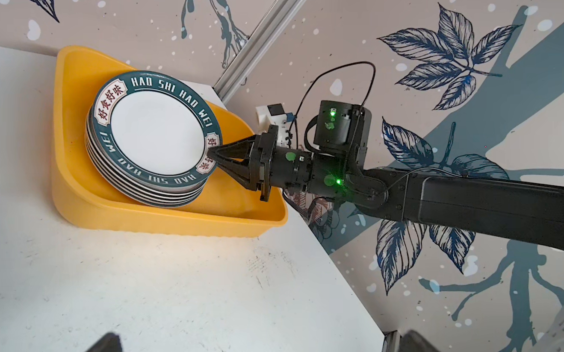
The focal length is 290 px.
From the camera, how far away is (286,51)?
0.727 m

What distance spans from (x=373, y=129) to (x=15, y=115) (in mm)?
618

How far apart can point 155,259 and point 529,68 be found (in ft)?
2.164

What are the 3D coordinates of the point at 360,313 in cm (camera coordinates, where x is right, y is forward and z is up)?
(16.5, 62.9, -27.5)

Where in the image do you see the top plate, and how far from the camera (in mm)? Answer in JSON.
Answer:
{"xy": [156, 130], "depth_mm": 410}

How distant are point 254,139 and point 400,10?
1.376 ft

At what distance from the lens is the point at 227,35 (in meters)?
0.679

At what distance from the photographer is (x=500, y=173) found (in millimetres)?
565

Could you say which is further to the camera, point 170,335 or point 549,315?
point 549,315

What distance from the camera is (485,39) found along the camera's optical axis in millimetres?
549

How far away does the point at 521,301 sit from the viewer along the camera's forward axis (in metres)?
0.584

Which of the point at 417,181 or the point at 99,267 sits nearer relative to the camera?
the point at 99,267

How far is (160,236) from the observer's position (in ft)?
1.225

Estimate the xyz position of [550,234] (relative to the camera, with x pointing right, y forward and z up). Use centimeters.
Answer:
(25.2, 29.3, -5.2)

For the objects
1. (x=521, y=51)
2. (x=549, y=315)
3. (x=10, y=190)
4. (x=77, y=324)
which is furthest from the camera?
(x=549, y=315)

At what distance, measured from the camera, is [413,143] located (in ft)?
2.047

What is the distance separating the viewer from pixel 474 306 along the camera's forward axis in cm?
62.2

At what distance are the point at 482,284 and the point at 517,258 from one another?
7.7 cm
